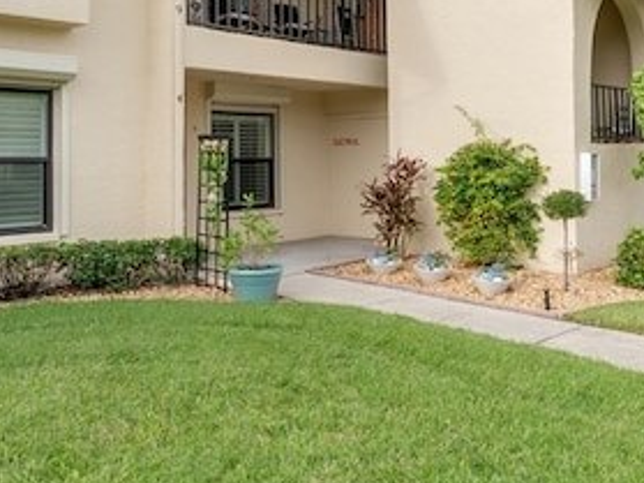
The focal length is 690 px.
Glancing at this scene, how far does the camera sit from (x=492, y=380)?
548 centimetres

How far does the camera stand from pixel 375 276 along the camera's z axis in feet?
34.8

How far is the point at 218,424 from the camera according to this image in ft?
14.9

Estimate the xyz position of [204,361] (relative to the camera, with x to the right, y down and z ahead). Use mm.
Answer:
(-909, 906, 5668)

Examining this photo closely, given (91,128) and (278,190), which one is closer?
(91,128)

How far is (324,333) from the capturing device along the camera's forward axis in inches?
264

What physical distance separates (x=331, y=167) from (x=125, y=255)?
6038 mm

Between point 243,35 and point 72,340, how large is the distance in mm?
5763

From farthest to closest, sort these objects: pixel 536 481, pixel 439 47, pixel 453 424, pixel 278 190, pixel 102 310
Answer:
pixel 278 190 → pixel 439 47 → pixel 102 310 → pixel 453 424 → pixel 536 481

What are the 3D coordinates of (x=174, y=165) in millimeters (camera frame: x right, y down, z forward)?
(-2053, -1106, 9724)

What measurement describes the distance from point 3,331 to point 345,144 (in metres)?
8.41

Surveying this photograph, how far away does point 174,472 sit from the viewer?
395 centimetres

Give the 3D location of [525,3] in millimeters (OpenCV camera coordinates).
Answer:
(3128, -3653, 10010)

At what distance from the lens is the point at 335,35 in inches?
502

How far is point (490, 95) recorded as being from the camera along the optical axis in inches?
419

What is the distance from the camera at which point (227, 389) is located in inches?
201

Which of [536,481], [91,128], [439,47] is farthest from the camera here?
[439,47]

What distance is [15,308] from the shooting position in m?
7.76

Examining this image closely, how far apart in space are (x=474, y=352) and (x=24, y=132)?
625 centimetres

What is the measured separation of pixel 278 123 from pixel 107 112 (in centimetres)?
445

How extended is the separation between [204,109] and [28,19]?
396 centimetres

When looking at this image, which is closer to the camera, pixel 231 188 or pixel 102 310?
pixel 102 310

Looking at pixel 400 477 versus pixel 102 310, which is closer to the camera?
pixel 400 477
